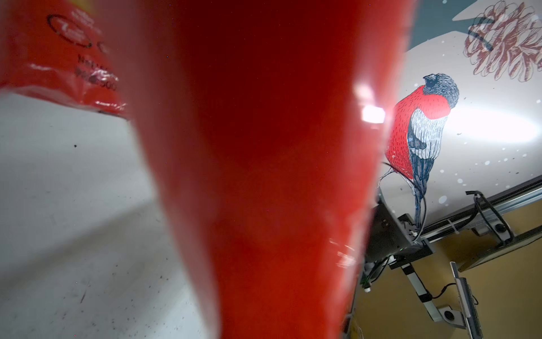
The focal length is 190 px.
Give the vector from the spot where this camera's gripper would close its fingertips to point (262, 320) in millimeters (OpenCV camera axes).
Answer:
(-3, 22, 1)

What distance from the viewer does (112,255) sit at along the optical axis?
0.24 meters

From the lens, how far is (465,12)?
0.50m

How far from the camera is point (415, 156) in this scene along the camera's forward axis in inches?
23.86

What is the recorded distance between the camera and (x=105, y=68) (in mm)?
134

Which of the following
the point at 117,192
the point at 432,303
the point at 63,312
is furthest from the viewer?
the point at 432,303

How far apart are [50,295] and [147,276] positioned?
0.09 m

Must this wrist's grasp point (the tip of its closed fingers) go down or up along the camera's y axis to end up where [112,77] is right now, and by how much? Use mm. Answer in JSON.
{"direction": "up", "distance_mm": 110}

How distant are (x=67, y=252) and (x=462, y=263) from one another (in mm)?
1043

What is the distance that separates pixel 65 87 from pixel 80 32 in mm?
44

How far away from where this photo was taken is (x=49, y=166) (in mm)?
230

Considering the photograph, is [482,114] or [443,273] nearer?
[482,114]

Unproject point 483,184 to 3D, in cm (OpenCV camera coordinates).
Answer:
(65.8, 5.4, 58.5)

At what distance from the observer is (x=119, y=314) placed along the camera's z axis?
8.56 inches

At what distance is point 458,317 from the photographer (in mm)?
575

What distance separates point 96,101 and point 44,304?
0.640ft

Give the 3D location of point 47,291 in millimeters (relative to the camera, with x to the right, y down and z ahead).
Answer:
(-215, 114, 184)

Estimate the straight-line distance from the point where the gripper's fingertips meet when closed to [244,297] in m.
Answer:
0.02

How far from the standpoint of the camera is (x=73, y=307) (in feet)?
0.63

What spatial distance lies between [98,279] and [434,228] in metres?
0.85

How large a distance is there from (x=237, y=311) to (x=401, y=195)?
0.72m

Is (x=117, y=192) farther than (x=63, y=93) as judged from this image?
Yes

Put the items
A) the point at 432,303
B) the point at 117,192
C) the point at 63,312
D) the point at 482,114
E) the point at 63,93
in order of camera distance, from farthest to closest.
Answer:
the point at 432,303 → the point at 482,114 → the point at 117,192 → the point at 63,312 → the point at 63,93

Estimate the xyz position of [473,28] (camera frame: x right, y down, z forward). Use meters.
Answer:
(0.537, -0.338, 0.500)

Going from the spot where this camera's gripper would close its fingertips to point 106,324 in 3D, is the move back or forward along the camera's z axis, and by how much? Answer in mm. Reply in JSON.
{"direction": "forward", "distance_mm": 111}

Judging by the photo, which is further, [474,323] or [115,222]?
[474,323]

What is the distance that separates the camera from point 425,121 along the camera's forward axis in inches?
22.67
